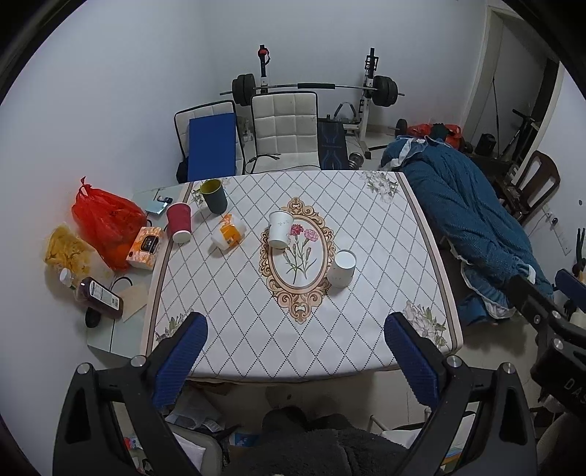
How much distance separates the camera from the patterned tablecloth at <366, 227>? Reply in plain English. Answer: The patterned tablecloth at <366, 227> sits about 69.2 cm away.
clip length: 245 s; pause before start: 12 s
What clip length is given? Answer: The clip length given is 245 s.
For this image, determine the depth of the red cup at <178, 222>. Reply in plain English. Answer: The red cup at <178, 222> sits about 64.6 cm away.
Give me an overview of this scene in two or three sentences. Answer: A table with a patterned cover stands in a white-walled room, with several cups on it, one of them lying on its side. Chairs and a barbell on a rack are behind the table, and a blue quilt is heaped to the right. Plastic bags and a bottle are on the left, and dark gripper parts show at the edges of the view.
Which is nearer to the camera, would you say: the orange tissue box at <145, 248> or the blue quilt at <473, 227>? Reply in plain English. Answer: The orange tissue box is in front.
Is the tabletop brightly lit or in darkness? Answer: The tabletop is brightly lit.
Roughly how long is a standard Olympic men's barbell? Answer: A standard Olympic men's barbell is about 2.2 meters long.
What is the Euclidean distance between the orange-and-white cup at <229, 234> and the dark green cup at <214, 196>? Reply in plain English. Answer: About 15.3 cm.
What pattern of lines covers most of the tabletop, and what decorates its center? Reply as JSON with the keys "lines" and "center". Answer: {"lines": "diamond grid", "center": "flowers in an ornate brown frame"}
